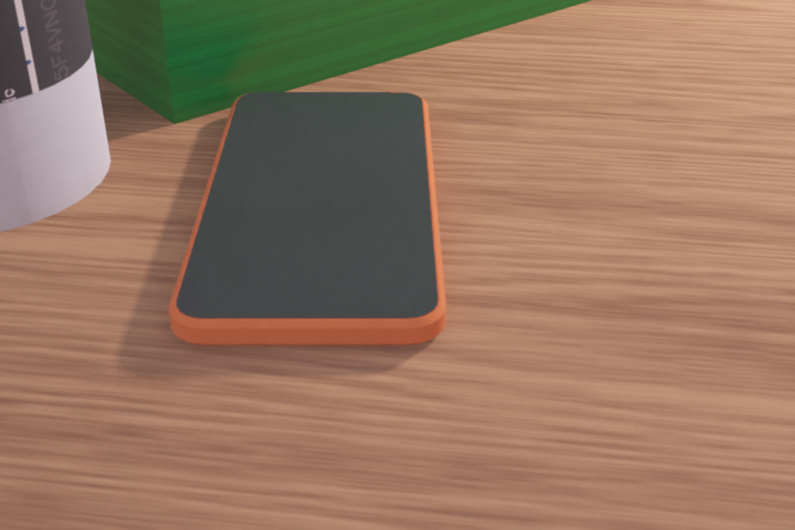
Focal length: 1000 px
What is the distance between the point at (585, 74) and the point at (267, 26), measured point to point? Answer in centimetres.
Approximately 13.2 centimeters.
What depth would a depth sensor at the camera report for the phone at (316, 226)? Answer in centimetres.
Approximately 29.3 centimeters.
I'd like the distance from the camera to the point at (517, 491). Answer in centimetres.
Approximately 21.6 centimeters.
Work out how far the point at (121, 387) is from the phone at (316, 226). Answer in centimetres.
Approximately 7.8 centimeters.
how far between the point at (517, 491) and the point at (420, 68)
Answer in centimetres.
Approximately 24.3 centimeters.
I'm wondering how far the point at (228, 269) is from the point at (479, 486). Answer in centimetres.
Approximately 9.7 centimeters.
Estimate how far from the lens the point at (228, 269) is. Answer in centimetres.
Approximately 27.3 centimeters.
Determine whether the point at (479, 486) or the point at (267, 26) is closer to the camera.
The point at (479, 486).
